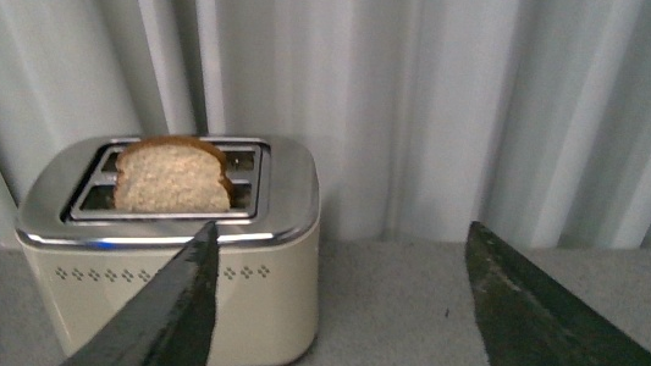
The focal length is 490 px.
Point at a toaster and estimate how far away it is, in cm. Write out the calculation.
Location: (90, 253)
Endpoints: (25, 254), (316, 254)
Size in pixels = 316 - 25 = 291 px
Physical size: about 23.1 cm
Depth = focal length * physical size / size in pixels = 490 * 23.1 / 291 = 38.9 cm
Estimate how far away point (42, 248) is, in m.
0.368
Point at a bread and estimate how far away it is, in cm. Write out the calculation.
Location: (166, 173)
Endpoints: (117, 175), (225, 175)
Size in pixels = 225 - 117 = 108 px
Physical size: about 9.1 cm
Depth = focal length * physical size / size in pixels = 490 * 9.1 / 108 = 41.3 cm
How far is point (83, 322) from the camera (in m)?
0.413
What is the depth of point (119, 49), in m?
0.522
